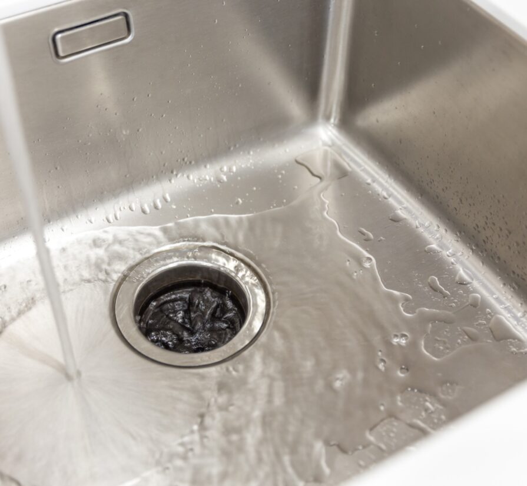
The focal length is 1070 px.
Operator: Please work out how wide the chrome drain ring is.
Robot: 0.113 m
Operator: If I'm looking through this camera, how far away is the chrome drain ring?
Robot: 0.792 m
